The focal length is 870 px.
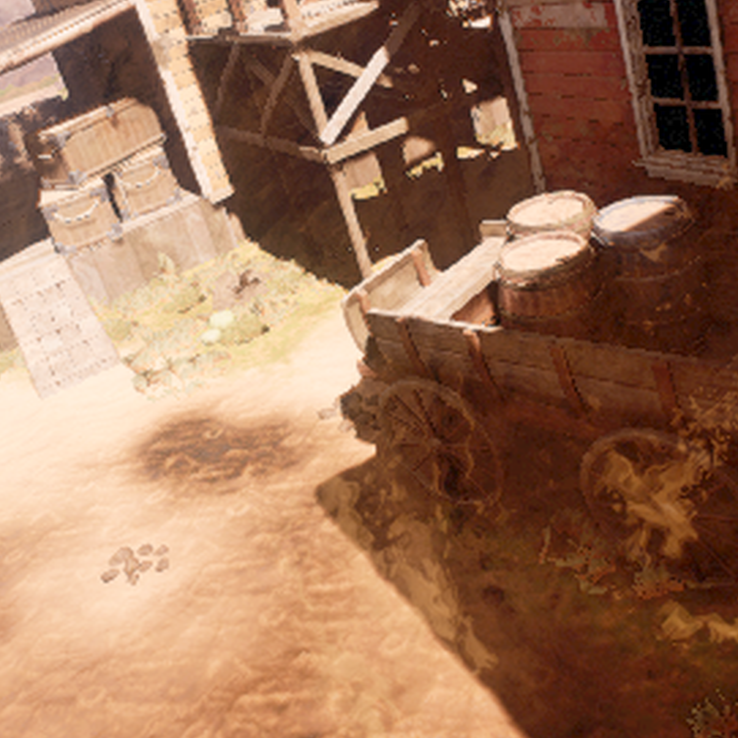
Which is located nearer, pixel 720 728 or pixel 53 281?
pixel 720 728

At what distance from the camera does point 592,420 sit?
5.98m

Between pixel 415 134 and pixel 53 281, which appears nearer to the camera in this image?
pixel 53 281

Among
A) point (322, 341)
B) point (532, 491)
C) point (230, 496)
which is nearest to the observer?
point (532, 491)

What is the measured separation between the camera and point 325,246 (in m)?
12.7

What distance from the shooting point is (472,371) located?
6380 millimetres

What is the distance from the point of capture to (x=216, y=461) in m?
8.60

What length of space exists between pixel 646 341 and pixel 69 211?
8986 mm

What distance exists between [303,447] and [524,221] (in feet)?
10.4

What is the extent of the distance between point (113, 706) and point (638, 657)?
3.49 meters

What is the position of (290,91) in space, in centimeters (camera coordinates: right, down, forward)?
(-96, -337, 1007)

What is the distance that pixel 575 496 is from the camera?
6913mm

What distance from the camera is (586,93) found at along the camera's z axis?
770 centimetres

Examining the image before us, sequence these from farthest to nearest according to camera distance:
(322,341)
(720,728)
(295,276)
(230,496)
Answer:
(295,276)
(322,341)
(230,496)
(720,728)

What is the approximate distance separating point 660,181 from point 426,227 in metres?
5.10

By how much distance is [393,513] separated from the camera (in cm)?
729

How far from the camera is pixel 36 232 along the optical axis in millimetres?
14203

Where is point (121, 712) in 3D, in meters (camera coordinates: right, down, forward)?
(-1.74, 2.31, 6.25)

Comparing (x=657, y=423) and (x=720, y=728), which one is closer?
(x=720, y=728)

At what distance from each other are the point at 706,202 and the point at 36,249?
1006 cm

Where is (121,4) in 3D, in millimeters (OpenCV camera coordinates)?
(-3535, -5223, 11525)

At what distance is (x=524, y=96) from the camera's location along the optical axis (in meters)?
8.43

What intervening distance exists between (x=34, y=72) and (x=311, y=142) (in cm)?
4111
